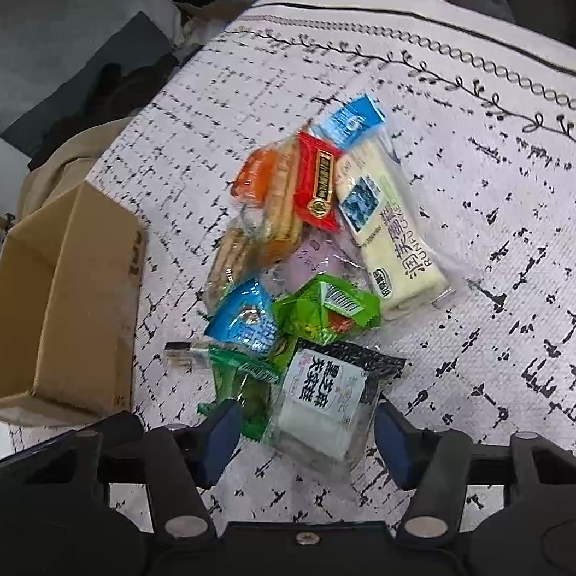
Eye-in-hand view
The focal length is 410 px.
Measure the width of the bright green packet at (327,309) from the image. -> 3.4 centimetres
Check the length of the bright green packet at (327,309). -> 5.2 centimetres
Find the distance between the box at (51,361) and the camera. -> 24.5 centimetres
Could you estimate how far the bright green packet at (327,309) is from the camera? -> 20.7 centimetres
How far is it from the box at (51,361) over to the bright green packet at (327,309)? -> 19.7 centimetres
